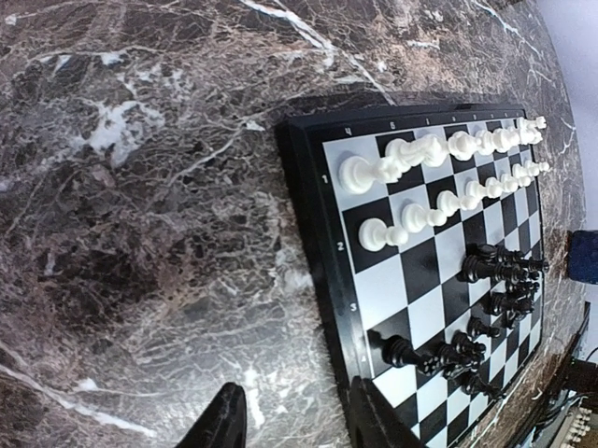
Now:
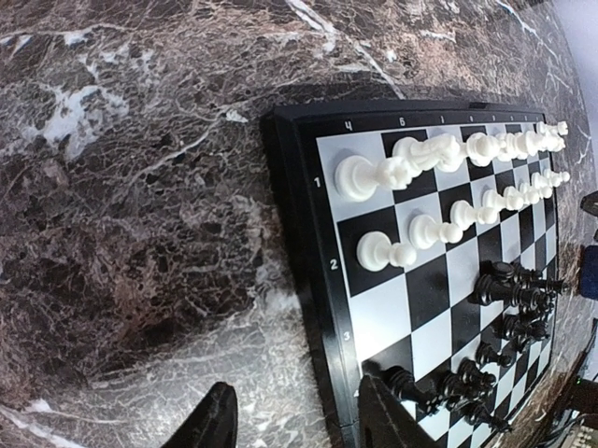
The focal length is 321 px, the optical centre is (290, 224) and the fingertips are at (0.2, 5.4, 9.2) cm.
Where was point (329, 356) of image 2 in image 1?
[339, 325]
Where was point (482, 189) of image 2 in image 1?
[465, 180]
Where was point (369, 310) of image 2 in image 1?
[371, 285]
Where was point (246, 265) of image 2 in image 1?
[267, 250]
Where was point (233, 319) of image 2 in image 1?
[257, 296]
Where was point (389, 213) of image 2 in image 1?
[384, 202]
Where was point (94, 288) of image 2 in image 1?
[140, 274]
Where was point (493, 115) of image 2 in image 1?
[474, 114]
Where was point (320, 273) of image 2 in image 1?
[329, 253]
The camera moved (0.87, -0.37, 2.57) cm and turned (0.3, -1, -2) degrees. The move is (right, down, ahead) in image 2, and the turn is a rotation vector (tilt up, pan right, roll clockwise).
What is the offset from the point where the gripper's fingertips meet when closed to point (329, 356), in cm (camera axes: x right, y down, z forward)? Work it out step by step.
In image 1: (339, 325)
Lens distortion: too large to triangulate
Estimated depth ≈ 12.6 cm
Right of the camera ≈ 1.6 cm
Down from the camera ≈ 5.5 cm
From the fingertips = (right, down, depth) - fingertips = (1.6, 5.5, 12.6) - (0.2, 5.4, 9.2) = (1.4, 0.1, 3.4) cm
Would closing now pinch that exact spot? no
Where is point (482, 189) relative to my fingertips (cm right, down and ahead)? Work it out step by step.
In image 1: (465, 180)
Lens distortion: too large to triangulate
Estimated depth ≈ 16.7 cm
Right of the camera ≈ 11.4 cm
Down from the camera ≈ -2.1 cm
From the fingertips = (right, down, depth) - fingertips = (11.4, -2.1, 16.7) - (0.2, 5.4, 9.2) = (11.2, -7.5, 7.5) cm
Would closing now pinch that exact spot? no
